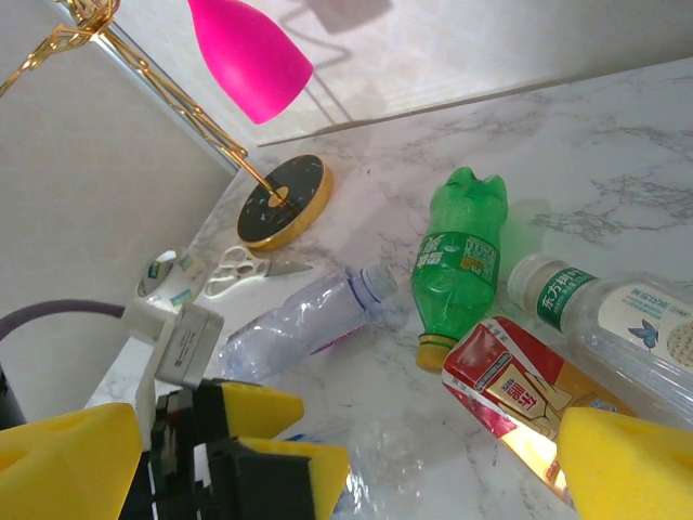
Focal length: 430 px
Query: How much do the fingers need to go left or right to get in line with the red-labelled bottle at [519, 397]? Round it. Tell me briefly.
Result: Measured left/right from the fingertips, the red-labelled bottle at [519, 397] sits 9 cm right.
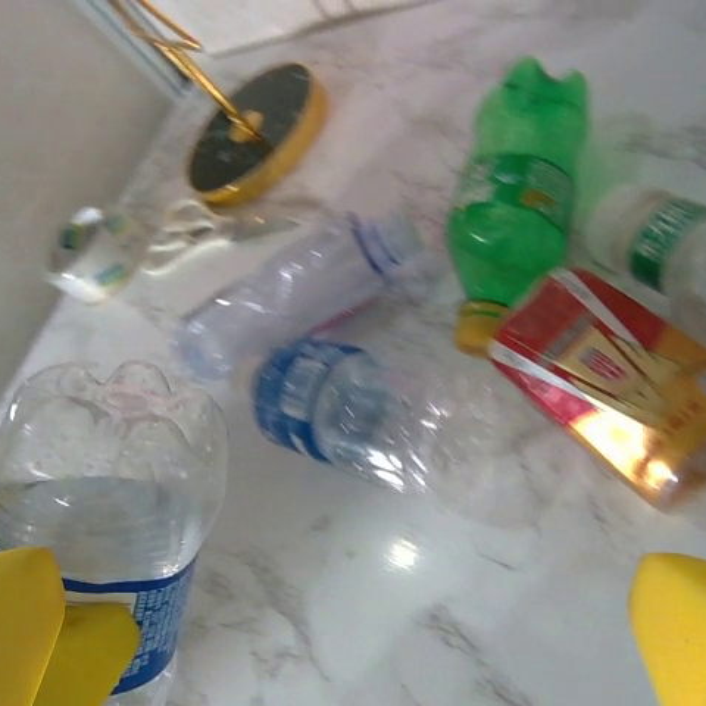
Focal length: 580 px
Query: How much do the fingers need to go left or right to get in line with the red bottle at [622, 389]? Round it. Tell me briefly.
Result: Measured left/right from the fingertips, the red bottle at [622, 389] sits 10 cm right.
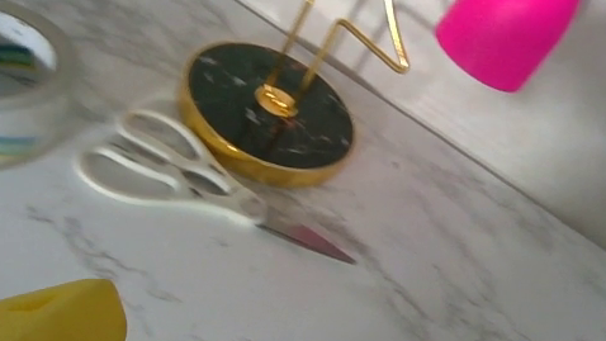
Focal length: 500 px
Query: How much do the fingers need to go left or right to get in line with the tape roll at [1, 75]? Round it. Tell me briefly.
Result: Measured left/right from the fingertips, the tape roll at [1, 75] sits 25 cm left.
